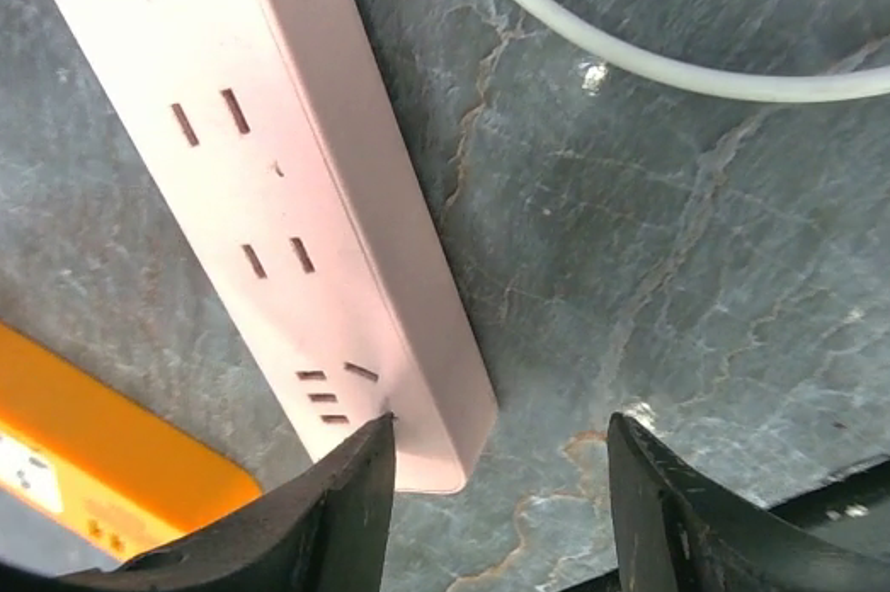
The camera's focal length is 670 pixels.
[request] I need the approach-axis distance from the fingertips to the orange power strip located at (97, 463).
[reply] Approx. 31 mm.
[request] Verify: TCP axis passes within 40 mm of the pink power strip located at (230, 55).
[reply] No.
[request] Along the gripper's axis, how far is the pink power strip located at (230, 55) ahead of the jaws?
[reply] Approx. 27 mm.
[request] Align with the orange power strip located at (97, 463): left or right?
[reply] Left.
